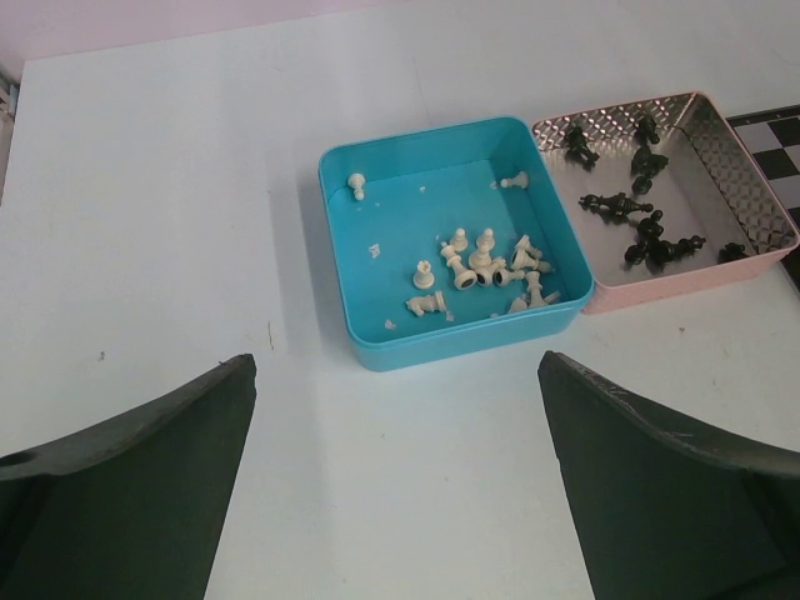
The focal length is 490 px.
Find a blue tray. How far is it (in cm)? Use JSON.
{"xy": [431, 186], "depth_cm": 45.9}
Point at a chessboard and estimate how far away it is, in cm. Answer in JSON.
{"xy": [768, 134], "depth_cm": 45.8}
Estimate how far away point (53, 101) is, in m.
0.52
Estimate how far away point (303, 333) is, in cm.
40.4
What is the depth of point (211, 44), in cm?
55.3
